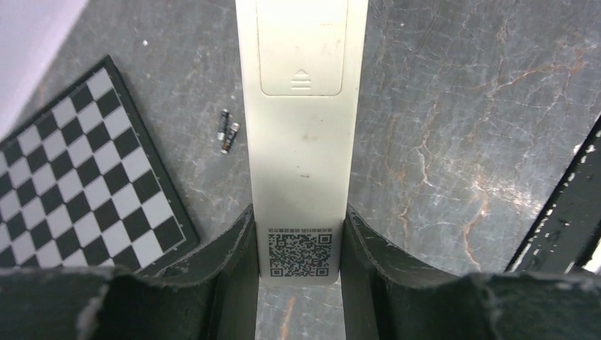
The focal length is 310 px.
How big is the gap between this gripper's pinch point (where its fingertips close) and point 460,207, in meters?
0.240

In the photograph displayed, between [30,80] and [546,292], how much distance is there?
69.6 cm

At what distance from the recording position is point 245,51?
0.091 meters

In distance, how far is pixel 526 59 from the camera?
1.068 feet

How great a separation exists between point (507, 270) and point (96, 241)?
19.31 inches

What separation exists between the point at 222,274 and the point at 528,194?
0.341 m

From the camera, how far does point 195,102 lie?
41.9cm

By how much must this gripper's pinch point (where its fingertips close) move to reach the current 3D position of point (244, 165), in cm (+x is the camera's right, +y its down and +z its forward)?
(-7.5, -2.5, 23.9)

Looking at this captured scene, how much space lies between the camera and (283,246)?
123mm

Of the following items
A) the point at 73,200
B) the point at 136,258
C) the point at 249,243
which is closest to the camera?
the point at 249,243

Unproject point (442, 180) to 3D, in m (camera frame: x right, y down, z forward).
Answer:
(0.148, 0.011, 0.330)

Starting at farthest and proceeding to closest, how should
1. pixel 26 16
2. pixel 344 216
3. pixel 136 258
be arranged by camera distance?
pixel 26 16 > pixel 136 258 > pixel 344 216

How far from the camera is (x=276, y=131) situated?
0.334 ft

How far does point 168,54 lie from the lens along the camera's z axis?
44.2 cm

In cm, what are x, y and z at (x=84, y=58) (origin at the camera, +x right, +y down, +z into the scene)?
(-35.1, -17.9, 48.1)

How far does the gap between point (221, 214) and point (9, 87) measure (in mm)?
437

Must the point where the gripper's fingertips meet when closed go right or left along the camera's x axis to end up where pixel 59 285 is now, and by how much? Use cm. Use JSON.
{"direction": "left", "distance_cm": 2.5}

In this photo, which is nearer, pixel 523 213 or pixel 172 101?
pixel 523 213

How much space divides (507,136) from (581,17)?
146mm

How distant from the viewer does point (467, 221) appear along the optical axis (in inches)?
12.53

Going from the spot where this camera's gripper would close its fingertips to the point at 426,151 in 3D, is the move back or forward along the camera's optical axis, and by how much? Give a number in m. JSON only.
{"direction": "forward", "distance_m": 0.189}

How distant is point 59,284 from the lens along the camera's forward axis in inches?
1.31

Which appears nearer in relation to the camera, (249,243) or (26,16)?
(249,243)

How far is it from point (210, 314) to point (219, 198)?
0.343m

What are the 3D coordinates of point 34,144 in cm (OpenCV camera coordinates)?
(-40.6, -4.0, 45.3)

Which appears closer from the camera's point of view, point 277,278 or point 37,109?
point 277,278

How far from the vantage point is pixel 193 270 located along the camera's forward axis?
2.93 inches
